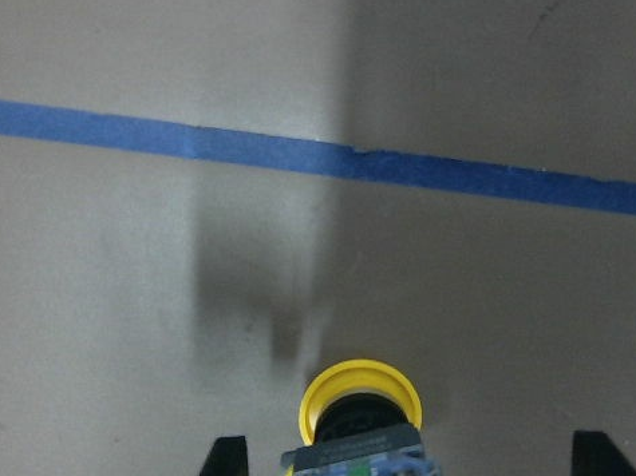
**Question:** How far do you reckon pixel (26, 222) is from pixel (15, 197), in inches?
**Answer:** 0.3 inches

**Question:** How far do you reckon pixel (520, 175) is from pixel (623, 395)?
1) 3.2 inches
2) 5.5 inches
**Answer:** 1)

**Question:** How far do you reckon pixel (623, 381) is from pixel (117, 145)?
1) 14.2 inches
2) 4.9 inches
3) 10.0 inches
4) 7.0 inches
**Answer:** 4)

